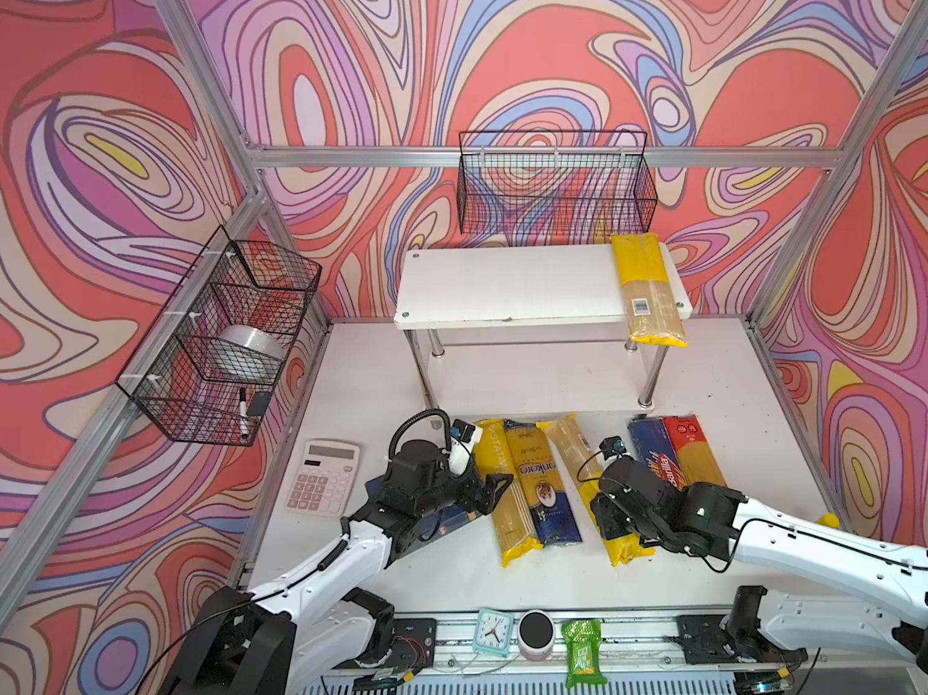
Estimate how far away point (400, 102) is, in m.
0.86
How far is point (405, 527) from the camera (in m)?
0.63
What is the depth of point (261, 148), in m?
0.89
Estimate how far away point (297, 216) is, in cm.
102.8
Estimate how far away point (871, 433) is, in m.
0.87
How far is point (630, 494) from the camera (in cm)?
58.6
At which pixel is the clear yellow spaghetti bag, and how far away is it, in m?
(652, 311), 0.727 m
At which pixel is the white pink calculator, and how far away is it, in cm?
(323, 486), 90.4 cm
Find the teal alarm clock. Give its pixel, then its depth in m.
(493, 630), 0.742 m
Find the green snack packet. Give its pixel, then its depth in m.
(583, 636), 0.744 m
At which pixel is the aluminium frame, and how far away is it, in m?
(271, 157), 0.906 m
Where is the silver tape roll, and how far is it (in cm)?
(248, 335), 75.4 cm
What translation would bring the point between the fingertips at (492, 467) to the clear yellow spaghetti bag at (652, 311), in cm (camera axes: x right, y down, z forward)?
26.4, -27.9, -12.0
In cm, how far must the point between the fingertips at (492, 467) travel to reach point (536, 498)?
11.5
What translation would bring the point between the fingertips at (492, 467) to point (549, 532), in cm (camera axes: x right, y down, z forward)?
10.7, 12.2, -0.1
